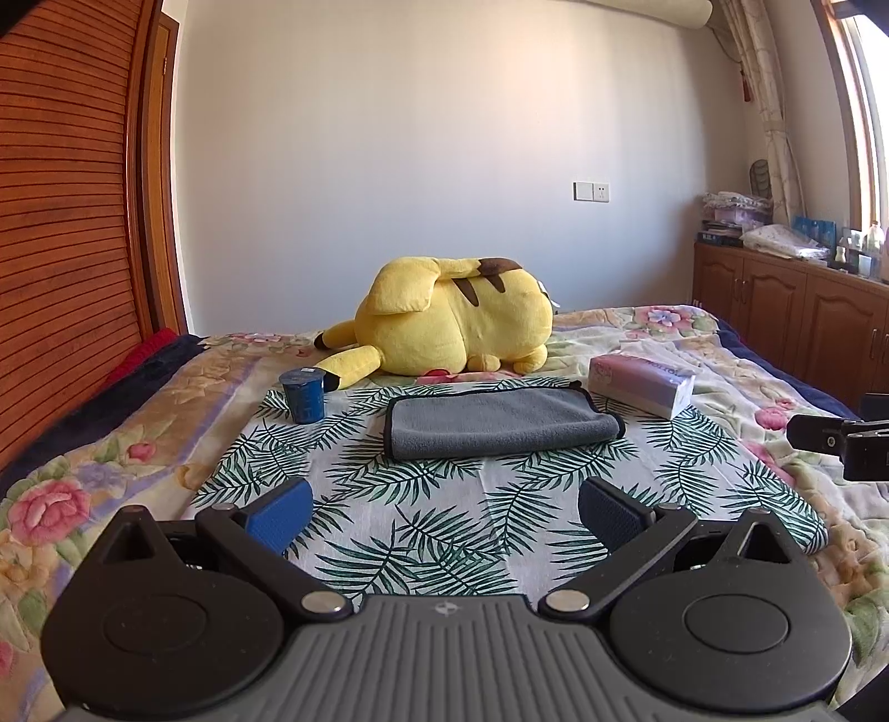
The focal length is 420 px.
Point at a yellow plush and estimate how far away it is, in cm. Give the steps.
Pixel: (477, 314)
Edge pixels: (427, 258), (437, 368)
Size in the image = √((437 - 427)² + (368 - 258)²) = 110 px
True size ≈ 21.0 cm
Depth = focal length · true size / size in the image = 420 · 21.0 / 110 = 80.2 cm
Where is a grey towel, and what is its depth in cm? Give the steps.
Pixel: (526, 420)
Edge pixels: (384, 431), (610, 413)
Size in the image = √((610 - 384)² + (431 - 413)²) = 227 px
True size ≈ 27.9 cm
Depth = focal length · true size / size in the image = 420 · 27.9 / 227 = 51.6 cm
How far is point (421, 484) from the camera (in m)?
0.423
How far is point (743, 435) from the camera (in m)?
0.509
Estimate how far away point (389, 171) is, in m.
1.540
